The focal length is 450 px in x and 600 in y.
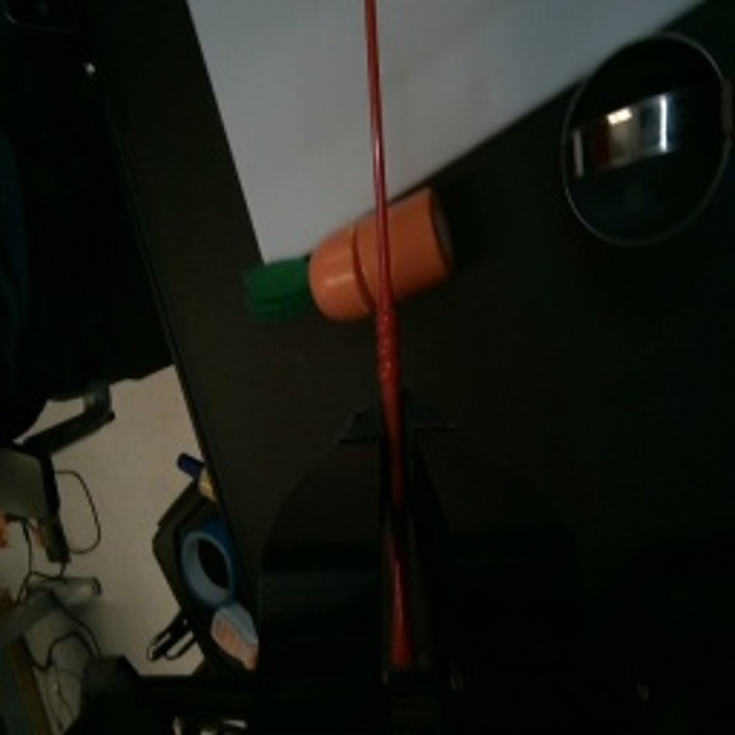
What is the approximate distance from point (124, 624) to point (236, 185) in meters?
2.063

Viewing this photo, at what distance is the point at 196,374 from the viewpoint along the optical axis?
34.3 cm

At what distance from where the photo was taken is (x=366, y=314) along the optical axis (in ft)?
0.797

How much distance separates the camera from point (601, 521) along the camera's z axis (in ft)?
0.755

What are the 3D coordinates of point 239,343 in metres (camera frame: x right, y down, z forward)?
(-0.092, -0.013, 0.316)

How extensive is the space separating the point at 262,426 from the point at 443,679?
0.244 m

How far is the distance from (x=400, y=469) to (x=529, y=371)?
0.453 ft

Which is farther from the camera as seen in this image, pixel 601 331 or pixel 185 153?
pixel 185 153

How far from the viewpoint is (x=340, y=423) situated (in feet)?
0.961

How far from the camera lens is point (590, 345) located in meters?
0.216

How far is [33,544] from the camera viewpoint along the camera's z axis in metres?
2.073

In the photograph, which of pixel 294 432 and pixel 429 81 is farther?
pixel 294 432

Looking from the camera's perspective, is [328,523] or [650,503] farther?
[650,503]

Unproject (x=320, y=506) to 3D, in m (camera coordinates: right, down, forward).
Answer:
(-0.009, 0.019, 0.084)

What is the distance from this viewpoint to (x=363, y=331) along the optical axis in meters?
0.271

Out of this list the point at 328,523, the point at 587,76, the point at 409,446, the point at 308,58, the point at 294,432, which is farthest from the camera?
the point at 294,432

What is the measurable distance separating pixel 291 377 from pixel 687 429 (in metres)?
0.222

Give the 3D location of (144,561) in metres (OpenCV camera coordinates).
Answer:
(-0.869, 0.557, 1.718)

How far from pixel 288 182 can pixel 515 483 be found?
0.728ft

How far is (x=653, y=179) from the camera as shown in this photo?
0.625 feet

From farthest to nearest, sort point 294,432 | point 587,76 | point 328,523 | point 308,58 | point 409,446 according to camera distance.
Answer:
point 294,432
point 308,58
point 587,76
point 409,446
point 328,523

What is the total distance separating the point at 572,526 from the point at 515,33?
18.6cm

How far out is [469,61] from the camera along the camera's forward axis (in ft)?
0.705
